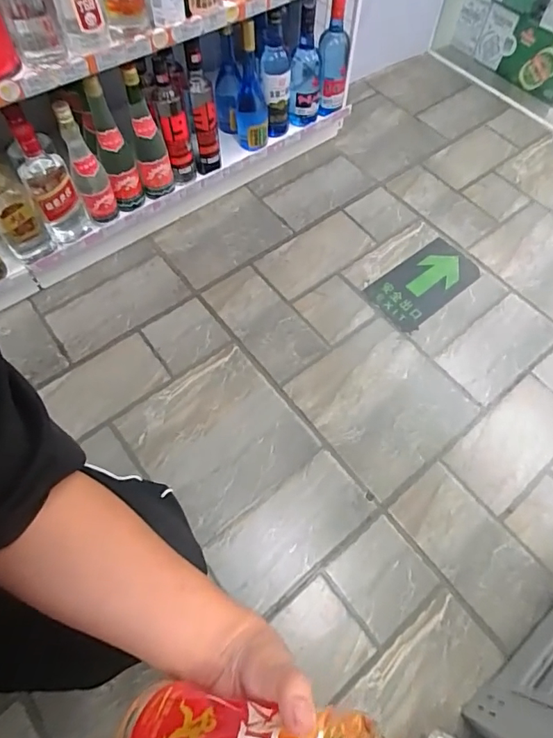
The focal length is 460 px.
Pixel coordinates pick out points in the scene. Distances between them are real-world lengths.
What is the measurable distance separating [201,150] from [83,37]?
338 millimetres

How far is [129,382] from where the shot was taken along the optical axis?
95.9cm

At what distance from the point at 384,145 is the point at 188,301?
0.76m

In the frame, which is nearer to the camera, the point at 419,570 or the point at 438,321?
the point at 419,570

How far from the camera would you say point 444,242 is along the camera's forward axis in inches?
44.94

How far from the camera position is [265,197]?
120.8 cm

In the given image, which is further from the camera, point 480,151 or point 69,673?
point 480,151

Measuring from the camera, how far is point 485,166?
1269mm

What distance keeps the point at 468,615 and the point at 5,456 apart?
75.5 cm

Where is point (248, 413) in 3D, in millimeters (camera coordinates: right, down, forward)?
(-55, 85, 934)

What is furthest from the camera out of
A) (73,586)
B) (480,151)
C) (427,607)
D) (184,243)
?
(480,151)

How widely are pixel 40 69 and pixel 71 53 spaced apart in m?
0.07

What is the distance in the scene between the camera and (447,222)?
3.856ft

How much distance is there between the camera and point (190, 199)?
1095 millimetres

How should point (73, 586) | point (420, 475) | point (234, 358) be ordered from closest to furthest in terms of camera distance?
point (73, 586)
point (420, 475)
point (234, 358)

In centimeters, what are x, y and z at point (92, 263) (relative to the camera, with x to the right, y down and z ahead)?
(-43.0, -25.2, 107.6)

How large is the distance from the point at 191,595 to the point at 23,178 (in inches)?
31.96

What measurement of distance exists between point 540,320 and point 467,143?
0.62 m

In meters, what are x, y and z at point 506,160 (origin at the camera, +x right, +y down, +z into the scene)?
(0.672, -0.610, 1.288)

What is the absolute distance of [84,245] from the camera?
101.4 centimetres

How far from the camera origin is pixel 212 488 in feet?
2.83

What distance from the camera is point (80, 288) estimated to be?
3.513ft

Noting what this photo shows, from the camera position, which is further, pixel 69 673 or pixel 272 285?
pixel 272 285
